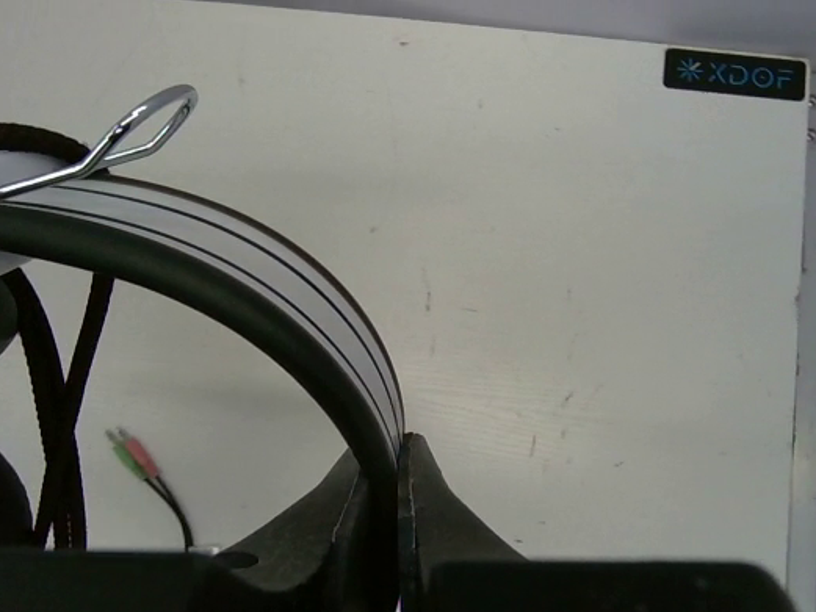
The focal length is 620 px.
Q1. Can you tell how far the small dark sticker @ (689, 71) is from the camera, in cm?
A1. 47.9 cm

